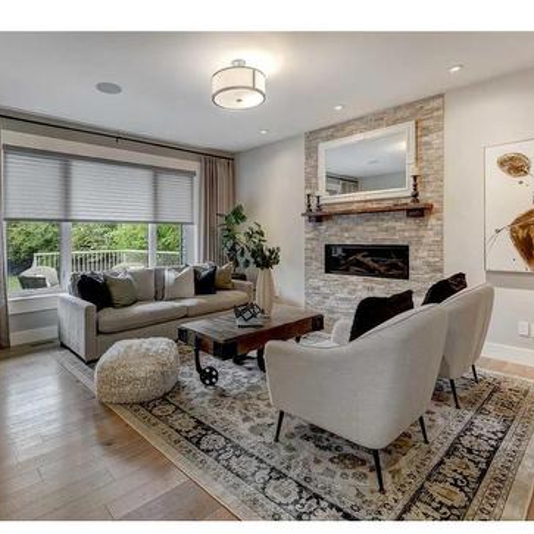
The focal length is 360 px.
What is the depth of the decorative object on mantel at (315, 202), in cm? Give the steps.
Edges: (310, 192), (310, 213)
Actual size ≈ 27.5 cm
Size in the image = 213 - 192 = 21 px
Depth = focal length · actual size / size in the image = 360 · 27.5 / 21 = 471.4 cm
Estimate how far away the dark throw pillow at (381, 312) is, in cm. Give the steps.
Edges: (350, 325), (413, 292)
Actual size ≈ 36.8 cm
Size in the image = √((413 - 350)² + (325 - 292)²) = 71 px
Depth = focal length · actual size / size in the image = 360 · 36.8 / 71 = 186.6 cm
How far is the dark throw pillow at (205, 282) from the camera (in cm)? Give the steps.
Edges: (205, 266), (205, 294)
Actual size ≈ 37.4 cm
Size in the image = 294 - 266 = 28 px
Depth = focal length · actual size / size in the image = 360 · 37.4 / 28 = 480.9 cm
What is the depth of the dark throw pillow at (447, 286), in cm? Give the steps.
Edges: (422, 302), (466, 277)
Actual size ≈ 36.6 cm
Size in the image = √((466 - 422)² + (302 - 277)²) = 51 px
Depth = focal length · actual size / size in the image = 360 · 36.6 / 51 = 258.4 cm
